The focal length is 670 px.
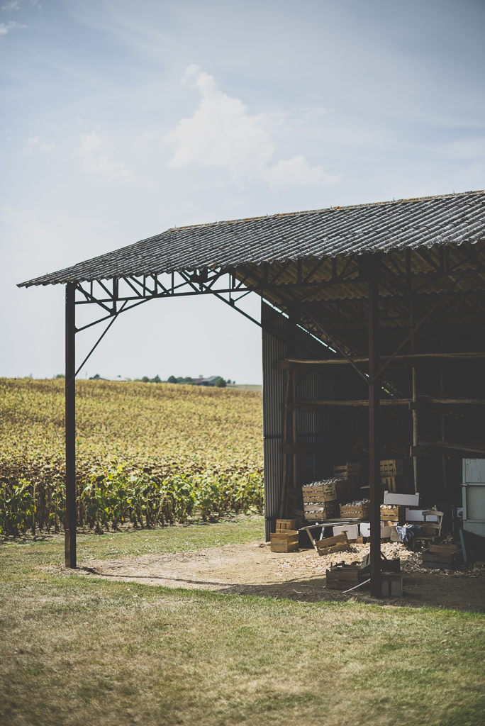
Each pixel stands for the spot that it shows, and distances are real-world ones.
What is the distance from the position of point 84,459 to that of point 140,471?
360 centimetres

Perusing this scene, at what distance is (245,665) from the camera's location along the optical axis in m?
6.93

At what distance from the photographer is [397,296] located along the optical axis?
15.8 meters

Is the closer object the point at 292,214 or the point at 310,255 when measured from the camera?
the point at 310,255

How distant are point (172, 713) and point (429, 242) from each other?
24.0ft

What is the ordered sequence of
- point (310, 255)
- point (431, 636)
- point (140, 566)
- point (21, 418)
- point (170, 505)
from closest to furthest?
point (431, 636) → point (310, 255) → point (140, 566) → point (170, 505) → point (21, 418)

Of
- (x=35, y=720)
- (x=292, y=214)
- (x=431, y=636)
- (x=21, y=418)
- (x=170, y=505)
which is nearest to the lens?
(x=35, y=720)

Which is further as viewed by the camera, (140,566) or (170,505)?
(170,505)

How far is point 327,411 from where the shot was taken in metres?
17.7

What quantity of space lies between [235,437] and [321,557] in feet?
80.0

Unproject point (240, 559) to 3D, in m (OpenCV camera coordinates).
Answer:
(-0.04, 4.05, 13.87)

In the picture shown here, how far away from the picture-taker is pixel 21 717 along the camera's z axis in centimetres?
582

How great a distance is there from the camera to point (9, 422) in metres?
43.9

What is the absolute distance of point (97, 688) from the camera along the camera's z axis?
6.44 metres

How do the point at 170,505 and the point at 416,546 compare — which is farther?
the point at 170,505

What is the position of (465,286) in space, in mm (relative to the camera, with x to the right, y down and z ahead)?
(4918, -1681, 14789)

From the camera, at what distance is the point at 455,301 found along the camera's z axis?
16.1 meters

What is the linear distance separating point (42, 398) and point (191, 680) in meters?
49.2

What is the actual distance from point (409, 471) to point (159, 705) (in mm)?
11991

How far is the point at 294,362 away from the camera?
53.5 ft

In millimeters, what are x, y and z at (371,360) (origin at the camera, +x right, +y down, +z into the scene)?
(1954, -38, 10180)

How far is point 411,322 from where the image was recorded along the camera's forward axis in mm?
16578

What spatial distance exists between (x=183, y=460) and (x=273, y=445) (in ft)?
25.6
